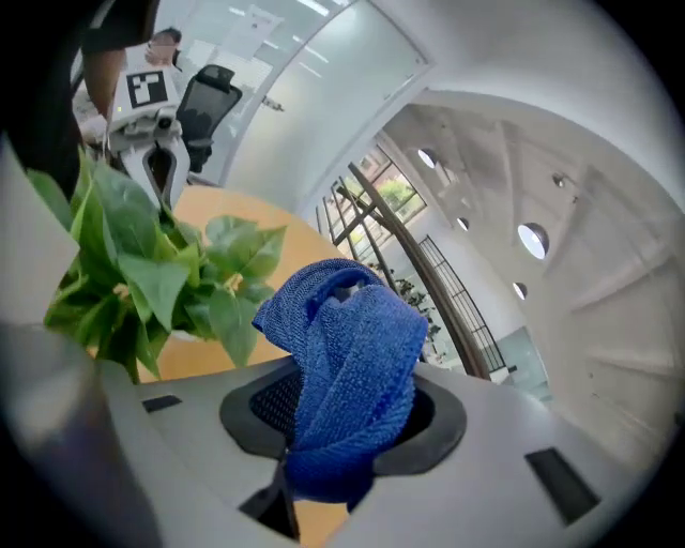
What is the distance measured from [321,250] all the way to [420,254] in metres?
0.508

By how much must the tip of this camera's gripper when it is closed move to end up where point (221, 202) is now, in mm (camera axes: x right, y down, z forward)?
(-371, -270, 293)

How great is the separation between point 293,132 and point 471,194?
17.245 feet

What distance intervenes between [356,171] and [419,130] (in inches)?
139.18

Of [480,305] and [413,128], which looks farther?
[480,305]

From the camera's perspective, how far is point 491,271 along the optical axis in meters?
4.333

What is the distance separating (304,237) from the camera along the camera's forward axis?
2.009ft

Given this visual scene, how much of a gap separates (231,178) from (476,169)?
17.188 feet

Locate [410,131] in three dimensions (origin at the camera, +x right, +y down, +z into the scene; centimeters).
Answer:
(166.6, -363.0, 314.5)

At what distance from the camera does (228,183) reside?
1.416 meters

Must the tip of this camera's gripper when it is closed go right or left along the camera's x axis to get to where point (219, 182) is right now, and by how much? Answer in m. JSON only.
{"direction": "left", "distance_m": 1.358}

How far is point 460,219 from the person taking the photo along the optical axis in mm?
4747

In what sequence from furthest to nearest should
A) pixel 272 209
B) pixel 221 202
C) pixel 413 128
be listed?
pixel 413 128, pixel 272 209, pixel 221 202

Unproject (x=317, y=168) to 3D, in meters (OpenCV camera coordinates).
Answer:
(-0.299, -1.144, 1.562)

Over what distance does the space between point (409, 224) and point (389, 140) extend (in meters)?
3.730

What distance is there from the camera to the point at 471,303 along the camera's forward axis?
4691mm

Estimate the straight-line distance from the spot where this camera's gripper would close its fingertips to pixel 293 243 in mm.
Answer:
496

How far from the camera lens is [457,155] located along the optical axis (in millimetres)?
3171

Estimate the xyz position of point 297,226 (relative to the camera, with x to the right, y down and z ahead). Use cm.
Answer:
(-19.2, -19.0, 62.1)

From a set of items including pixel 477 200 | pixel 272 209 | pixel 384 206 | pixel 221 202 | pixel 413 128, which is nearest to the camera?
pixel 221 202

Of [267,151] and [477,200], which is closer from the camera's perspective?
[267,151]

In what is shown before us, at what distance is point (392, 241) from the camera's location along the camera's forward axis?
702.0 centimetres

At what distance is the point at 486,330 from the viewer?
407.6cm

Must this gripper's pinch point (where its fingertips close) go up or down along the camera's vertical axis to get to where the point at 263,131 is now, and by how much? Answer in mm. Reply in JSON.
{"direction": "up", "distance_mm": 1385}

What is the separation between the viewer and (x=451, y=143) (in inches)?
116.87
